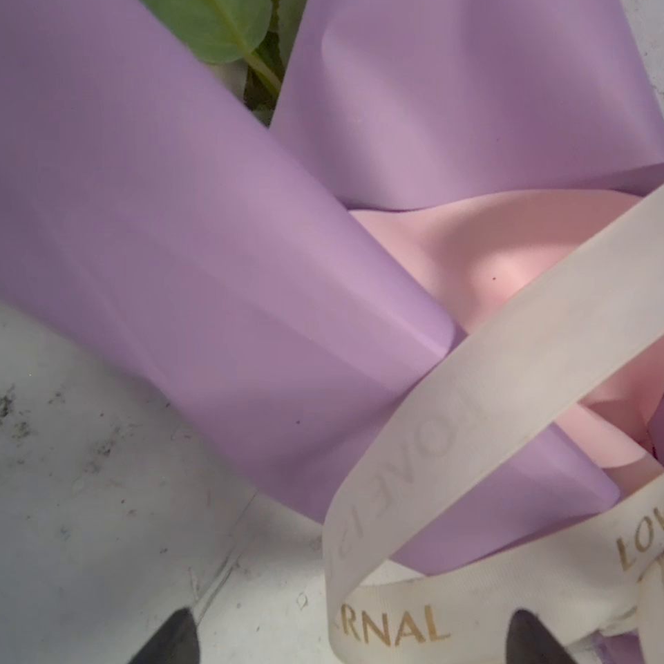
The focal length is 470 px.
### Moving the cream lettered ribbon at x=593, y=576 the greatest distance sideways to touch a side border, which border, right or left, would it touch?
Left

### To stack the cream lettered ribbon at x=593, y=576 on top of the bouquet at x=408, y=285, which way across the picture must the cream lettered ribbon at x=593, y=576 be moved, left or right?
Left

